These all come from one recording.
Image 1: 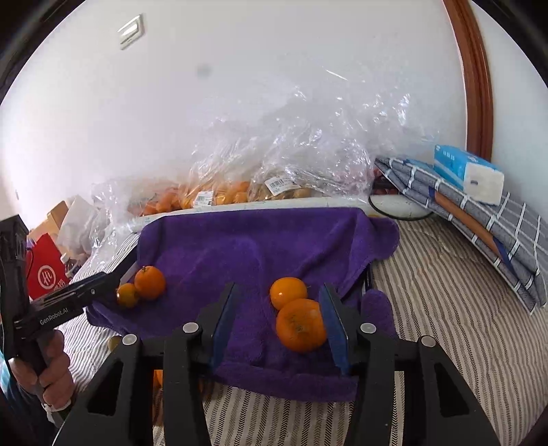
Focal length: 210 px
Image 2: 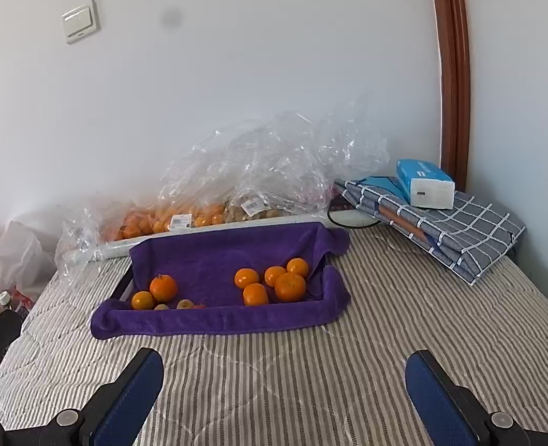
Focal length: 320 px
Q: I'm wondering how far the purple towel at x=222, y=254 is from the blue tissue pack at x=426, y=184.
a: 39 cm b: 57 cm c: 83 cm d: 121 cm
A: a: 39 cm
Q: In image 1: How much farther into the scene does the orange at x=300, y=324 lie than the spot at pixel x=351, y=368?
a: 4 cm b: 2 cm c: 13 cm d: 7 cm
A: d: 7 cm
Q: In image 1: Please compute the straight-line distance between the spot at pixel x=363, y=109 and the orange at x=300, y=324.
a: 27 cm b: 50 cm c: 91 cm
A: a: 27 cm
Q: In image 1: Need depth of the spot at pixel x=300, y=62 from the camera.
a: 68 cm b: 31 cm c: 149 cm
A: b: 31 cm
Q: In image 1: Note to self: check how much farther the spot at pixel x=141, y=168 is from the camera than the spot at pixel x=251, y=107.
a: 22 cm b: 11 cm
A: b: 11 cm
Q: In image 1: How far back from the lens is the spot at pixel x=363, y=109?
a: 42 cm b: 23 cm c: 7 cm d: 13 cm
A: b: 23 cm
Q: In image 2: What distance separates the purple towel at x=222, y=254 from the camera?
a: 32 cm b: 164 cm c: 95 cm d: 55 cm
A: d: 55 cm
